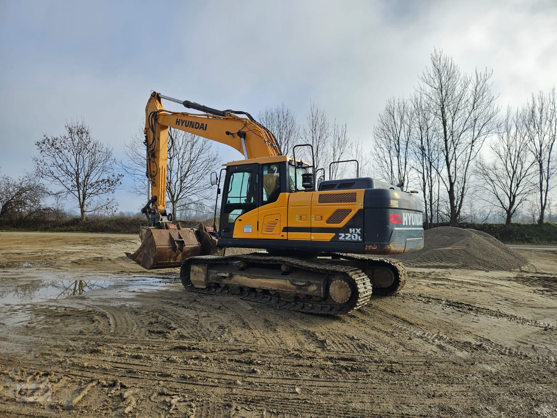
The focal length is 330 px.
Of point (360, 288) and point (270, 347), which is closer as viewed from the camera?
point (270, 347)

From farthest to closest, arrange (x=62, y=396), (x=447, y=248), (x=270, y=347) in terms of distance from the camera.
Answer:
1. (x=447, y=248)
2. (x=270, y=347)
3. (x=62, y=396)

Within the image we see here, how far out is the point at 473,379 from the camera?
3.43 meters

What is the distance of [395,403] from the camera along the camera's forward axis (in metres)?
2.98

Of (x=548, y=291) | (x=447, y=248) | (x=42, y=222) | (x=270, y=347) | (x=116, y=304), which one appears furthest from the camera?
(x=42, y=222)

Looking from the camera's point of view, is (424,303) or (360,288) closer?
(360,288)

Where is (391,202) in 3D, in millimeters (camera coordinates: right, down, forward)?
(1819, -98, 5359)

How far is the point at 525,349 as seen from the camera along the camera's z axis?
425 cm

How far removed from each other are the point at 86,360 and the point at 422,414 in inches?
137

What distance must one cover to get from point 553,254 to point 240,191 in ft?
51.5

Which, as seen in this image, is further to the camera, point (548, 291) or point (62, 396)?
point (548, 291)

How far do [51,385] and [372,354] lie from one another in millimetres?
3424

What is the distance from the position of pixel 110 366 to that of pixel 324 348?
2464 mm

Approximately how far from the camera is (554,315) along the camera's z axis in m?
5.86

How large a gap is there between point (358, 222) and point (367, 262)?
1896 mm

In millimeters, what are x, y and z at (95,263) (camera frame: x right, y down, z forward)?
(-6782, 2011, 12398)

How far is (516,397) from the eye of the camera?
10.1ft

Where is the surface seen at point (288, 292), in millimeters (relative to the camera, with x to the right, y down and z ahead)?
(185, 1509, 6016)

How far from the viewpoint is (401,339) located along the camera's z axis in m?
4.56

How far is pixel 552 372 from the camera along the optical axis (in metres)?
3.60

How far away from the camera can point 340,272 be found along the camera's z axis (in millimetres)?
5430

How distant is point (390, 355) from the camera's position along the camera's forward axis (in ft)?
13.2

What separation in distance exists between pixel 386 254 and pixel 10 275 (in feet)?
33.1
